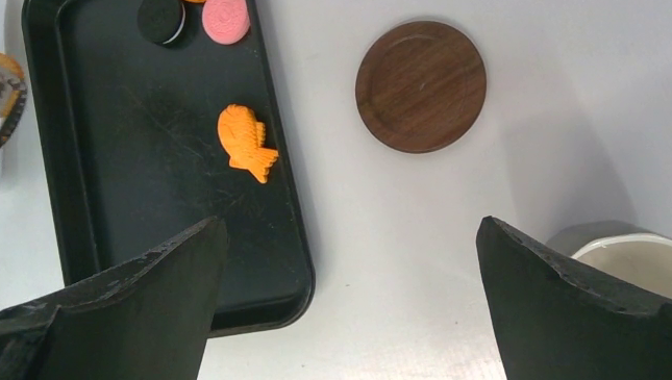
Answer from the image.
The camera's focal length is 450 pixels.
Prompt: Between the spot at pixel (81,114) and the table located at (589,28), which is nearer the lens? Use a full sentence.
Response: Depth-wise, of the table located at (589,28) and the spot at pixel (81,114), the nearer is the table located at (589,28).

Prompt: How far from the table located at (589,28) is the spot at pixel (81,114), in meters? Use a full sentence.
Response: A string stretched from the spot at pixel (81,114) to the table located at (589,28) would measure 0.425 meters.

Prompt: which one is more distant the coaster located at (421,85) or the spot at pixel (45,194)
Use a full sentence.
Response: Ranking the coaster located at (421,85) and the spot at pixel (45,194) by depth, the farther comes out as the spot at pixel (45,194).

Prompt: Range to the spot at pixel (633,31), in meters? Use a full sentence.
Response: In camera coordinates, the spot at pixel (633,31) has a depth of 0.253 meters.

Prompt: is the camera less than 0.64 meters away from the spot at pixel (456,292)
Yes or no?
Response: yes

